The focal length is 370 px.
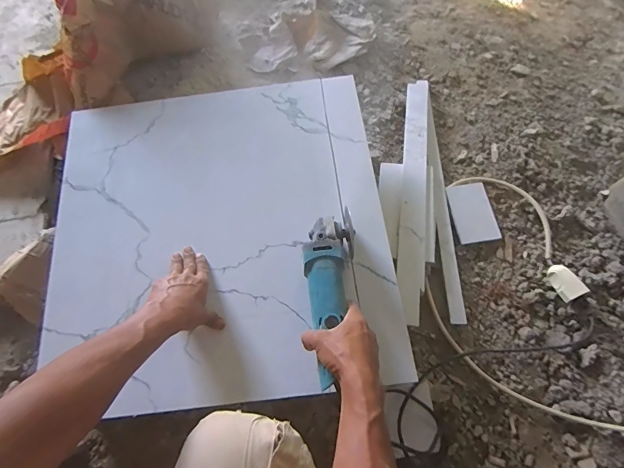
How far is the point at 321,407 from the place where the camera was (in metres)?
0.651

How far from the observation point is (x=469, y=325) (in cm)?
70.7

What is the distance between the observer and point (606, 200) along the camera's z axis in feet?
2.583

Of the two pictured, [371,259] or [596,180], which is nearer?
[371,259]

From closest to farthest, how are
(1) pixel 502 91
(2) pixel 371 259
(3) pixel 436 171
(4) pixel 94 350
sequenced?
(4) pixel 94 350
(2) pixel 371 259
(3) pixel 436 171
(1) pixel 502 91

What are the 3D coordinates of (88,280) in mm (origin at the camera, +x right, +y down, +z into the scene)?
(-399, 83, 633)

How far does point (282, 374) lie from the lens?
567 millimetres

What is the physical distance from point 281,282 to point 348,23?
74.7 cm

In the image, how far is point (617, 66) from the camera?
961mm

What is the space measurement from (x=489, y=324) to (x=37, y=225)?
37.28 inches

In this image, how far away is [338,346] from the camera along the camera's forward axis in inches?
18.51

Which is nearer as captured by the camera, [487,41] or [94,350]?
[94,350]

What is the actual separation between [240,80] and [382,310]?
0.679m

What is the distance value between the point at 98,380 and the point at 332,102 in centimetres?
61.5

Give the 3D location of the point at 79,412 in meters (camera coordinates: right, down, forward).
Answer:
(-0.214, 0.164, 0.325)

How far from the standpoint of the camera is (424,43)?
0.983m

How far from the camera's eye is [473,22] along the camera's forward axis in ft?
3.328

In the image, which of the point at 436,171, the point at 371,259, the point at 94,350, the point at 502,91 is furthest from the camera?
the point at 502,91

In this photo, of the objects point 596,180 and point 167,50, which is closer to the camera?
point 596,180

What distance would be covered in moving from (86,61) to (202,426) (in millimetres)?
828

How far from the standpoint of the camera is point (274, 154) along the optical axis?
27.49 inches

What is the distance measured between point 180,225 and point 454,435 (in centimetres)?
61.1

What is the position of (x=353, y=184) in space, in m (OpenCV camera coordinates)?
(0.076, -0.092, 0.680)
